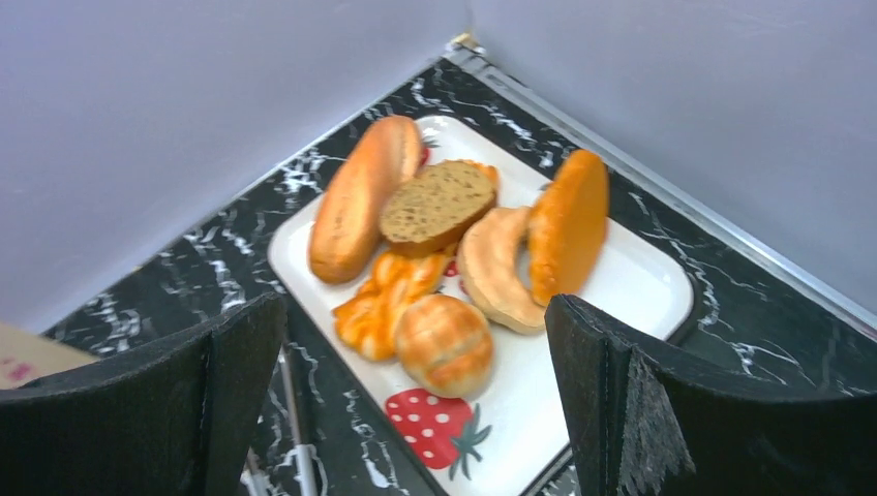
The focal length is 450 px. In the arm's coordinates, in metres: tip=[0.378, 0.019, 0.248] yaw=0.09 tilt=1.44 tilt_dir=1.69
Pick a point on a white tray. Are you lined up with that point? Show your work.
White tray: at (637, 288)
Going straight down, the gripper lands at: (498, 431)
Offset right in the picture ≈ 0.125 m
Offset up in the picture ≈ 0.105 m
Picture right, in the arm's axes = (cos(yaw), sin(yaw)) = (cos(0.09), sin(0.09)) = (0.996, 0.090)
Picture up, in the arm's axes = (-sin(yaw), cos(yaw)) = (-0.090, 0.996)
Move = offset right × picture right + offset up × picture up = 0.125 × (0.996, 0.090) + 0.105 × (-0.090, 0.996) = (0.115, 0.116) m
New position = tip + move = (0.378, 0.019) + (0.115, 0.116) = (0.493, 0.135) m
Length of the move = √(0.115² + 0.116²) = 0.163 m
Lined up (within 0.02 m)? 0.163 ≥ 0.02, so no
